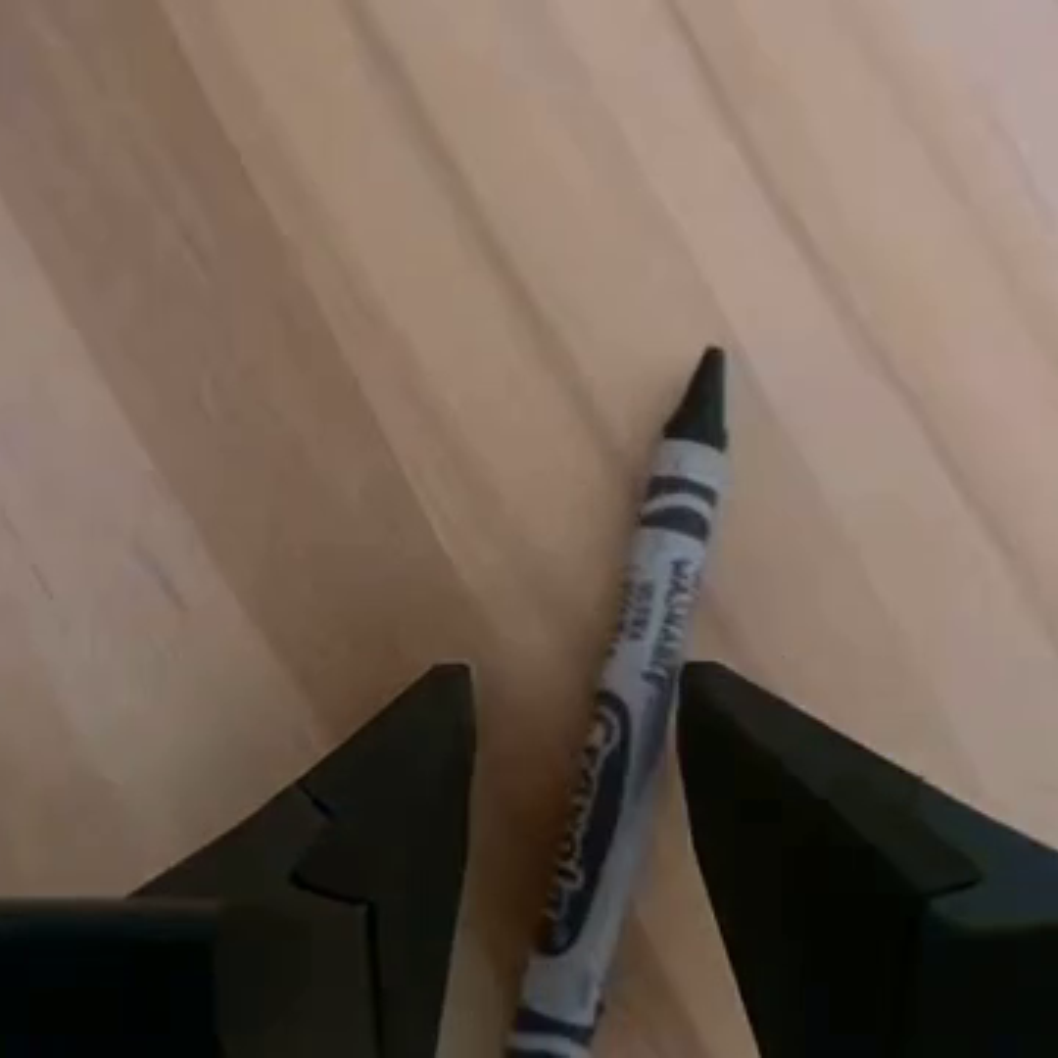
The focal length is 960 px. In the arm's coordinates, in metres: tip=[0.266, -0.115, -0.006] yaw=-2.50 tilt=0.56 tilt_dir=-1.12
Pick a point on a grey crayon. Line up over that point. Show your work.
Grey crayon: at (606, 833)
Spot straight below the gripper: (583, 698)
Offset right in the picture ≈ 0.002 m
Offset up in the picture ≈ -0.015 m
Picture right, in the arm's axes = (cos(yaw), sin(yaw)) = (cos(-2.50), sin(-2.50)) = (-0.801, -0.598)
Picture up, in the arm's axes = (-sin(yaw), cos(yaw)) = (0.598, -0.801)
Move = offset right * picture right + offset up * picture up = 0.002 * (-0.801, -0.598) + (-0.015) * (0.598, -0.801) = (-0.011, 0.011) m
Goal = tip + move = (0.266, -0.115) + (-0.011, 0.011) = (0.255, -0.104) m
Length of the move = sqrt((-0.011)^2 + 0.011^2) = 0.016 m
Lined up before the move (within 0.02 m)? 0.016 < 0.02, so yes
